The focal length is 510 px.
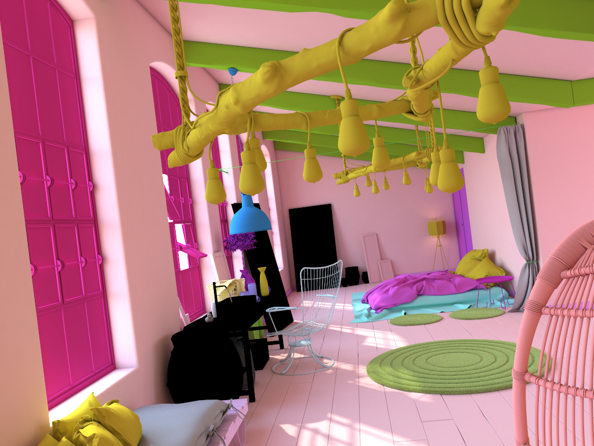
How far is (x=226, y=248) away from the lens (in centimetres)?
710

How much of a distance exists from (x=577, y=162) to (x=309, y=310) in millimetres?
5395

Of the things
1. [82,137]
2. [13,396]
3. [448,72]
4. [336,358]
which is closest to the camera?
[13,396]

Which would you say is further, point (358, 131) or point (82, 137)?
point (82, 137)

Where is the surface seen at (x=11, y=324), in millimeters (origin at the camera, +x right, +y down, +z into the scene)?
(-1531, 511, 2757)

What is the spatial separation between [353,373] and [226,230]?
145 inches

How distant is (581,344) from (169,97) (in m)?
5.65

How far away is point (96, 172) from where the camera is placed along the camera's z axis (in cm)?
422

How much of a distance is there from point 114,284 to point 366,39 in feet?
10.9

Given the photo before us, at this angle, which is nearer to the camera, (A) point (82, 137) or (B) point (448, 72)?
(A) point (82, 137)

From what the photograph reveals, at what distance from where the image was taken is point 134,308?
14.0ft

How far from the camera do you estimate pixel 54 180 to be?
12.2 feet

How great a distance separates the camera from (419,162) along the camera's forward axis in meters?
7.38

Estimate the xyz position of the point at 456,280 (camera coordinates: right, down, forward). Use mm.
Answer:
(2884, 934, 9284)

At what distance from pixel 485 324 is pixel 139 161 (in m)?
5.21

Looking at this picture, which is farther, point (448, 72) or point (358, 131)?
point (448, 72)

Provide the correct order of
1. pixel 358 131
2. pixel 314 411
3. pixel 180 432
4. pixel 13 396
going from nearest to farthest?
pixel 358 131
pixel 13 396
pixel 180 432
pixel 314 411

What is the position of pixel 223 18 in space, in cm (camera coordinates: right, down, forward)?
(-76, -217, 531)

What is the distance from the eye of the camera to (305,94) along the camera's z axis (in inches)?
319

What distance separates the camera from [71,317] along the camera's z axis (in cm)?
371

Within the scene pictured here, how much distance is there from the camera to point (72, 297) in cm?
376

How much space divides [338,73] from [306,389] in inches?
141

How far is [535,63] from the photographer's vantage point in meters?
5.38
